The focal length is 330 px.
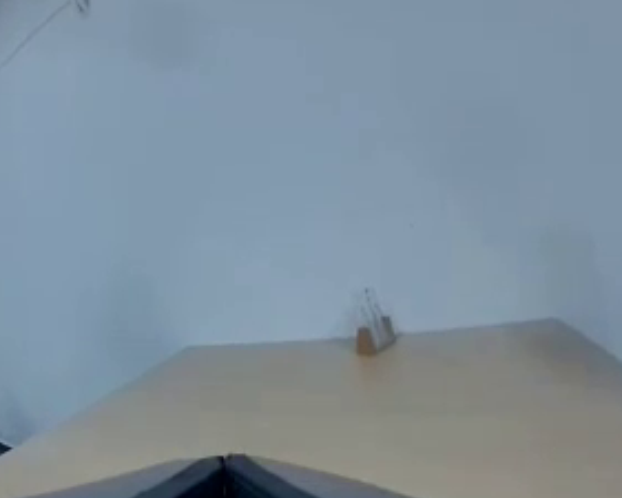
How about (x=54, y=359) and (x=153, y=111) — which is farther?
(x=54, y=359)

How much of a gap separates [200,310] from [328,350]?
391mm

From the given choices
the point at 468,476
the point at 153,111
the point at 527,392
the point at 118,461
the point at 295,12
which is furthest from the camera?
the point at 153,111

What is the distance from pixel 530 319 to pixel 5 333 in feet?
6.67

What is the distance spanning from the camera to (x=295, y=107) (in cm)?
80.4

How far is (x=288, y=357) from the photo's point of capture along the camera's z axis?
73.0cm

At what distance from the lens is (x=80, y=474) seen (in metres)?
0.33

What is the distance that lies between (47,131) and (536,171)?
1.52 metres

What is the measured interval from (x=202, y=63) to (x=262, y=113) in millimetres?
246

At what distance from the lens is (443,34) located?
2.365 feet

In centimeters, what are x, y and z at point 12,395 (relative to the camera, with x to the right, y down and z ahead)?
(-154.0, 73.9, 119.9)

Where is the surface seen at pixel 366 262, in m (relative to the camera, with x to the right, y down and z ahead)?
(0.128, 0.029, 0.790)

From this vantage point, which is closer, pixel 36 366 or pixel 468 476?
pixel 468 476

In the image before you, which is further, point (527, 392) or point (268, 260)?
point (268, 260)

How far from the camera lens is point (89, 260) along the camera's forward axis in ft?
3.24

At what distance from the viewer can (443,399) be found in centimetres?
46.4

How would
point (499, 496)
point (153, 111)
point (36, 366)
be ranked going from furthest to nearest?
point (36, 366) > point (153, 111) > point (499, 496)

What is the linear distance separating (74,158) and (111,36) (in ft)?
1.44

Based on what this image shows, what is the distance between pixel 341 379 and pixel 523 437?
312 mm

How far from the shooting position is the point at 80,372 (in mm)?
1040

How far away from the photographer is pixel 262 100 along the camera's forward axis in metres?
0.82

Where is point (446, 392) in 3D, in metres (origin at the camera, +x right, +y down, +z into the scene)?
(0.214, 0.211, 0.483)

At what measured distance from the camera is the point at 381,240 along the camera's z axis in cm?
78.0
